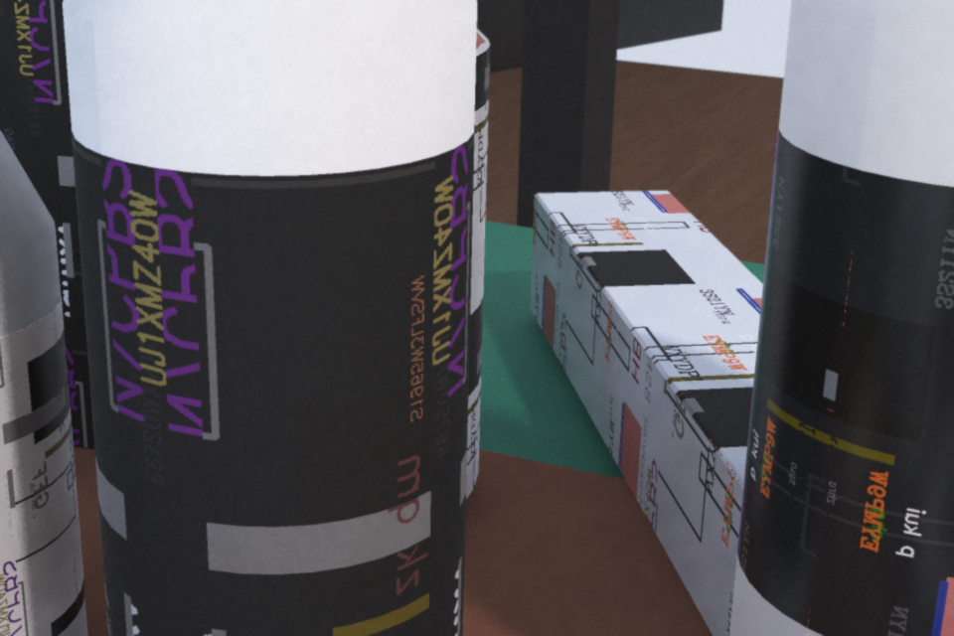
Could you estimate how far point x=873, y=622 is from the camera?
about 229 mm
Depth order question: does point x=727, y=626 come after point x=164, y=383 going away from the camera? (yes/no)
yes
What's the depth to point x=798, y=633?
about 239 mm
